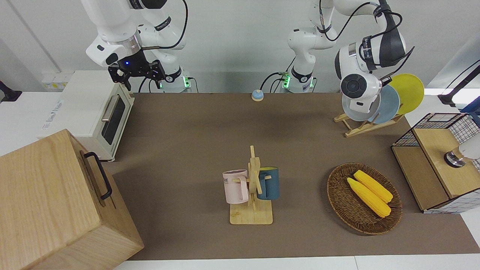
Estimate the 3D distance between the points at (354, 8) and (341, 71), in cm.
21.6
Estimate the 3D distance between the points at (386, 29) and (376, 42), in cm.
4.7
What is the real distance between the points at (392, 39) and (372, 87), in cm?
13.2
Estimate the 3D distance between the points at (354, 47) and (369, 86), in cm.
12.7
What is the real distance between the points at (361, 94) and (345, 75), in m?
0.072
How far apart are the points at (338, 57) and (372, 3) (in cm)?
17.7
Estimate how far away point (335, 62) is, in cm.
73.0
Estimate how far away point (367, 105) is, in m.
0.779
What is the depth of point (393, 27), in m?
0.629
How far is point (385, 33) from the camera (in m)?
0.630
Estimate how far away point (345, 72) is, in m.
0.679
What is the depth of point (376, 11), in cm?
67.4
